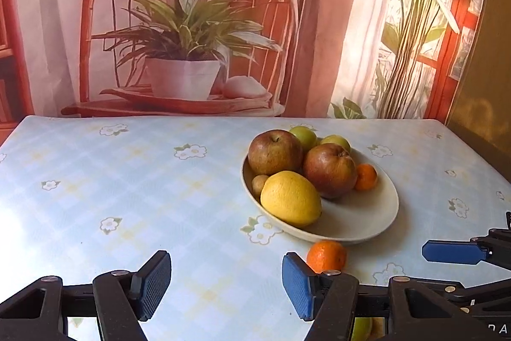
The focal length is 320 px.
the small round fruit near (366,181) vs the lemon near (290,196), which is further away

small round fruit

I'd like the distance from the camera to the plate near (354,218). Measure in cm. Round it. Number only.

35

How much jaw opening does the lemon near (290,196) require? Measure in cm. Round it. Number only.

6

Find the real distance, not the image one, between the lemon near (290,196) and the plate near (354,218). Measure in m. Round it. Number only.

0.10

